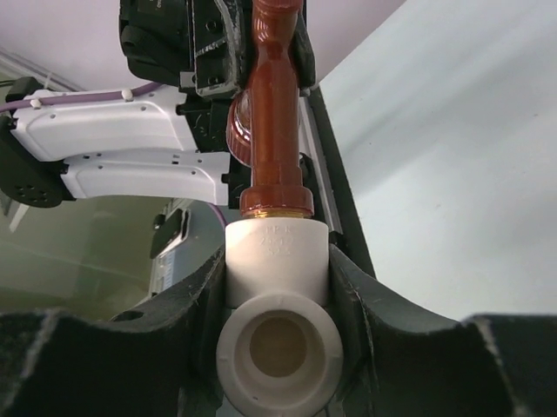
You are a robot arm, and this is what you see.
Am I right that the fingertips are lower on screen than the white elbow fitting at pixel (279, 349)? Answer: No
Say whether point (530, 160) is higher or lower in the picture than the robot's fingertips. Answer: Higher
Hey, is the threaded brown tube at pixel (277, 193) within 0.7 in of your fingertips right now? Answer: No
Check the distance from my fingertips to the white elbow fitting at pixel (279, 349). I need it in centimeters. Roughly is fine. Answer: Approximately 6 cm
